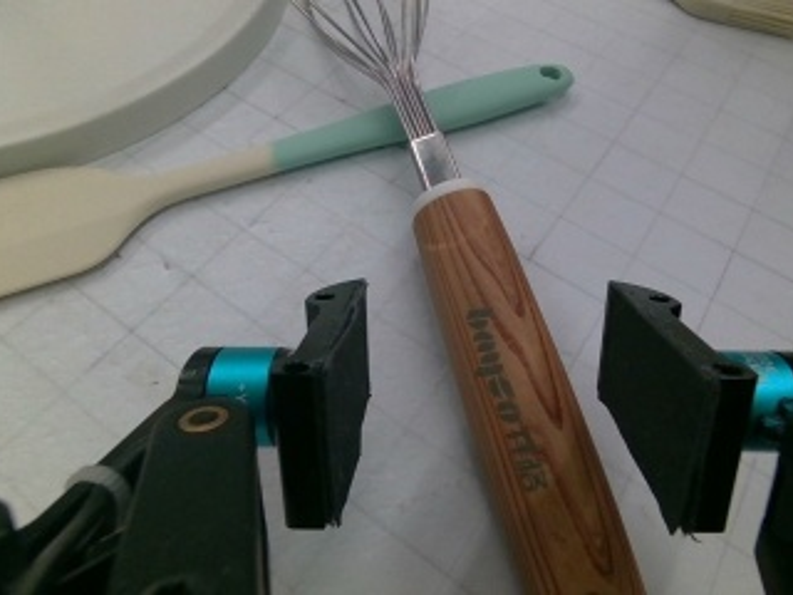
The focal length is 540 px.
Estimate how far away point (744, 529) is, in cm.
11.7
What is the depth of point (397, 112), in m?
0.160
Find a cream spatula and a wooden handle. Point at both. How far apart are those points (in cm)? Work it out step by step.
Cream spatula: at (18, 231), depth ≈ 14.4 cm
Wooden handle: at (556, 502), depth ≈ 10.1 cm
Difference in the image plane ≈ 14.6 cm
Depth difference = 14.4 - 10.1 = 4.3 cm
Distance = √(difference in the image plane² + depth difference²) = √(14.6² + 4.3²) = 15.2 cm
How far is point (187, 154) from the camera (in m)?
0.165
